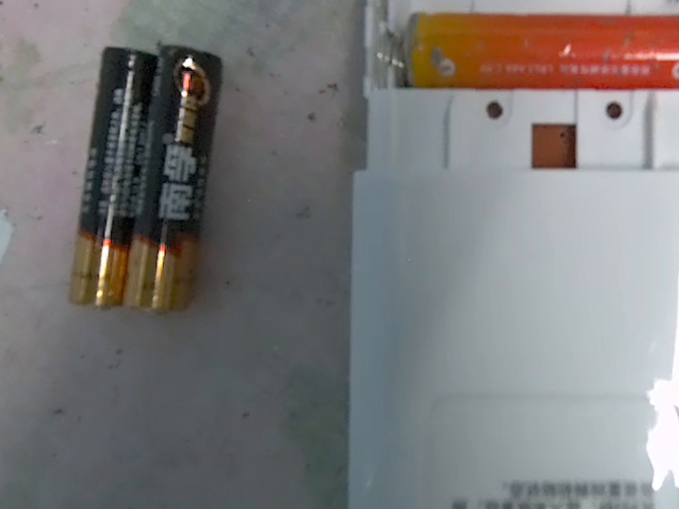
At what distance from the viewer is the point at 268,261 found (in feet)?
0.426

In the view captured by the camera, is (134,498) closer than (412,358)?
No

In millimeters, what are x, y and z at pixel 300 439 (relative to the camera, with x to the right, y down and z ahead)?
(-5, 29, 127)

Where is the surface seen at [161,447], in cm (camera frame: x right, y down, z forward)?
(-2.9, 3.2, 14.1)

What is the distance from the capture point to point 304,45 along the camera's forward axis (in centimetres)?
12.6

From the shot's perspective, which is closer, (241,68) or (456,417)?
(456,417)

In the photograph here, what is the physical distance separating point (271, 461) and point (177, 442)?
19 millimetres

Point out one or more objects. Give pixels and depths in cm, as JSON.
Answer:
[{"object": "remote", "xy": [551, 353], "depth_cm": 8.1}]

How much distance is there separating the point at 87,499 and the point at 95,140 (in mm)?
63

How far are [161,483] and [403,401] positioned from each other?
6.8 cm

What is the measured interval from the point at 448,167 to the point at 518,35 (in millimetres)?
20

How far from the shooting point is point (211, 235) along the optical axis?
13.6cm

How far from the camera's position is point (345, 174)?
122 millimetres

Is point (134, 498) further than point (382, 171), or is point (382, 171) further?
point (134, 498)

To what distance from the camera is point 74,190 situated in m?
0.152

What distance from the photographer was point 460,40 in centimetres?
8.9

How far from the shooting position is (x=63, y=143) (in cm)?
15.3

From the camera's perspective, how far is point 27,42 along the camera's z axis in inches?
6.23
